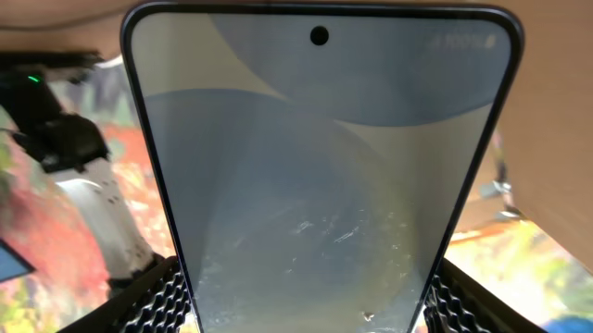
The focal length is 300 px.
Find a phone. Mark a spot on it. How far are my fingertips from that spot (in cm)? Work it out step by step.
Where the fingertips would meet: at (294, 273), depth ≈ 9.5 cm
Phone: at (320, 105), depth ≈ 6.4 cm
Forward = object depth - fingertip depth = 6.4 - 9.5 = -3.1 cm
Right of the fingertips ≈ 0.6 cm
Down from the fingertips ≈ -4.7 cm
Distance = √(forward² + right² + down²) = √((-3.1)² + 0.6² + (-4.7)²) = 5.7 cm
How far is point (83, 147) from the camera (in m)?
0.43
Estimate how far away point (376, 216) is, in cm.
7.8
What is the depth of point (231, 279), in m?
0.09
